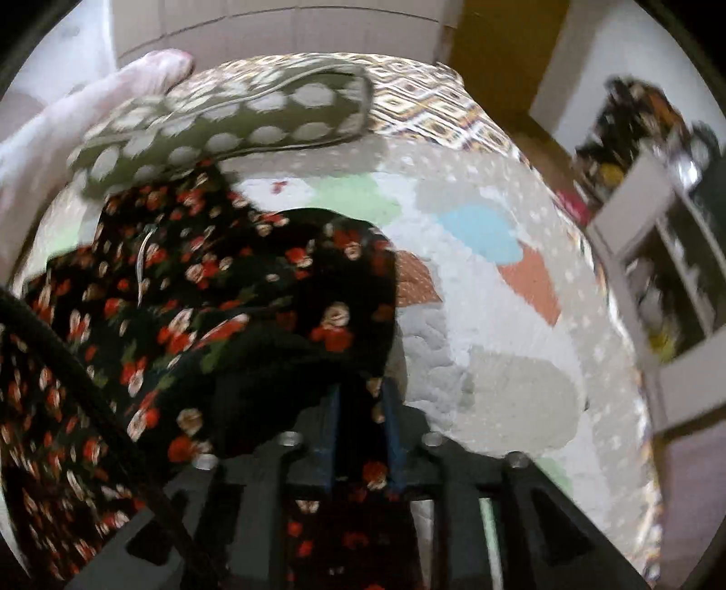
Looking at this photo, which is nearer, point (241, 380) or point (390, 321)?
point (241, 380)

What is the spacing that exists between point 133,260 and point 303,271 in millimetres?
174

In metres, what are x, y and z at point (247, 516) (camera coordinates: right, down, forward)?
(-0.024, 0.045, 0.045)

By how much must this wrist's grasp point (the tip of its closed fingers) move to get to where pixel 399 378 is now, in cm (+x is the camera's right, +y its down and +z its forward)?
(2.6, 0.9, 5.5)

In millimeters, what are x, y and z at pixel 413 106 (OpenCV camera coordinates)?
(107, -402, 429)

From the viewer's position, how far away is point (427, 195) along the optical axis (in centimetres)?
27.9

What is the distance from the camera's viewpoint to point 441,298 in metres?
0.22

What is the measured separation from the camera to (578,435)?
16.6cm

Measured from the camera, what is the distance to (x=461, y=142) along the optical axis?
0.37 m

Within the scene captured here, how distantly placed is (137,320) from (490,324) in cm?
27.4

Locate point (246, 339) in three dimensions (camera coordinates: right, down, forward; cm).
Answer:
(-5.0, 1.2, 11.7)

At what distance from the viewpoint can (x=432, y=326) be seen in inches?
8.08

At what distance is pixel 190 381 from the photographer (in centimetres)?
10.3

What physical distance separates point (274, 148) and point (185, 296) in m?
0.20

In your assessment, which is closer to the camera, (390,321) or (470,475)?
(470,475)

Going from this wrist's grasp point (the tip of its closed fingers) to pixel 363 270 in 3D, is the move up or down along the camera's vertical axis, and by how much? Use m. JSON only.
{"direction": "up", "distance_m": 0.064}

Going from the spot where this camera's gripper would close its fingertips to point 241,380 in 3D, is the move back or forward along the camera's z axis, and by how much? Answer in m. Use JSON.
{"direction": "back", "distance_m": 0.020}

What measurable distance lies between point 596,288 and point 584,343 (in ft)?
0.32

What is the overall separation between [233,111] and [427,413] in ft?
1.11

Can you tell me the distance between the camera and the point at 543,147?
171.9 cm

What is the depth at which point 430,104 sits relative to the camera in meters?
0.45

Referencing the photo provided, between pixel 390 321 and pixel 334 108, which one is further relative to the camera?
pixel 334 108

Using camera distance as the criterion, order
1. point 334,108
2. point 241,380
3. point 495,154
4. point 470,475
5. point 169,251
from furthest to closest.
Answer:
point 495,154 → point 334,108 → point 169,251 → point 241,380 → point 470,475

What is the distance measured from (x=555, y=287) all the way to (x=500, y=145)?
323 millimetres

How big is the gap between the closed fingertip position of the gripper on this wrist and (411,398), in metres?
0.06

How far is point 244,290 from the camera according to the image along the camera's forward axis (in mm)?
185

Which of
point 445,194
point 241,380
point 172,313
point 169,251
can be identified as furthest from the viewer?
point 445,194
